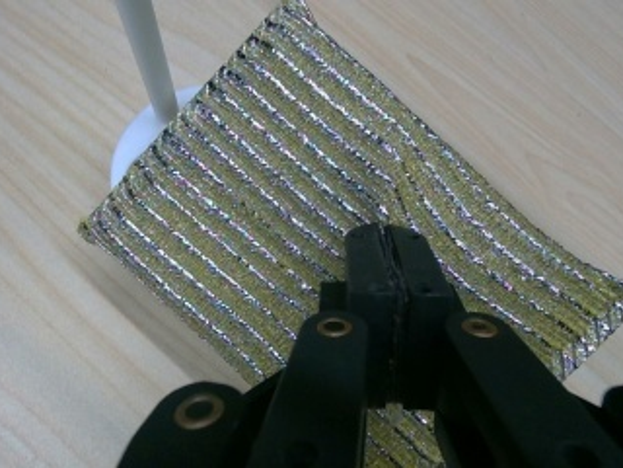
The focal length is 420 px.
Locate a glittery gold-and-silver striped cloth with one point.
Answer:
(302, 184)

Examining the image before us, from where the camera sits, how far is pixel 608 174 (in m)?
0.20

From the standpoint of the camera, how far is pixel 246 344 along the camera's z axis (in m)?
0.13

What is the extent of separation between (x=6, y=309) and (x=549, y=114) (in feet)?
0.79

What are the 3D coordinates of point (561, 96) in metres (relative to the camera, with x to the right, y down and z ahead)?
(0.128, -0.070, 0.206)

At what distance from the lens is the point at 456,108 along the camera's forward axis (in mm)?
194

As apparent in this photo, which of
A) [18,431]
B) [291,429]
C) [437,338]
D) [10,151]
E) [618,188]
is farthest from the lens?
[618,188]

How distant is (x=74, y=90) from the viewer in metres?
0.17

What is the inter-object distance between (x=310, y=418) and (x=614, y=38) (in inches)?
10.96

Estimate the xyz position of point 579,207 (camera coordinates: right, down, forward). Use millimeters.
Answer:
(124, -12, 187)

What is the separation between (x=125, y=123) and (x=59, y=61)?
38 mm

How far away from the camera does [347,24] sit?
20.1cm

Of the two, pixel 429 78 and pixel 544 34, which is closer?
pixel 429 78

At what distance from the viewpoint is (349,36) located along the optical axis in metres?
0.20

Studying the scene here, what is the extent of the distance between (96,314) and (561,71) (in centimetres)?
24.1

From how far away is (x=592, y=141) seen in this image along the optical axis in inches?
7.89

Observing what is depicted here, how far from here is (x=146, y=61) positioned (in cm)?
11.5
